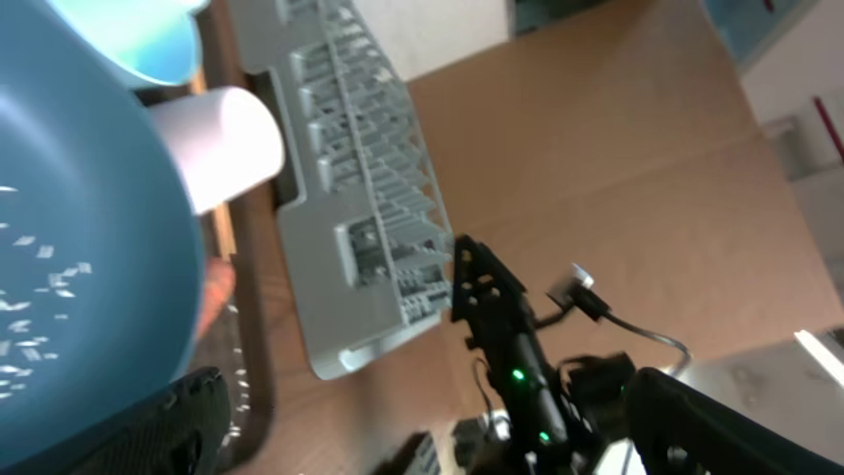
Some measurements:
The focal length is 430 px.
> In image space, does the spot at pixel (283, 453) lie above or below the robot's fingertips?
below
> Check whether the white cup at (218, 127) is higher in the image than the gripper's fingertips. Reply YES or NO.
YES
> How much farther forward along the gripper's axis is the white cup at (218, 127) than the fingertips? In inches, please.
6.5 in
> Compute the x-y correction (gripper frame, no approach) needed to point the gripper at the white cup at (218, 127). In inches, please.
4.5 in left, 0.9 in up
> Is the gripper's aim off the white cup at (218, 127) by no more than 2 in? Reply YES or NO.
NO
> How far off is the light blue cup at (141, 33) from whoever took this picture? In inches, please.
9.2 in
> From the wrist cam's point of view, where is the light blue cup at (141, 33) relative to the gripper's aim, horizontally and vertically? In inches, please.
6.1 in left, 2.8 in up
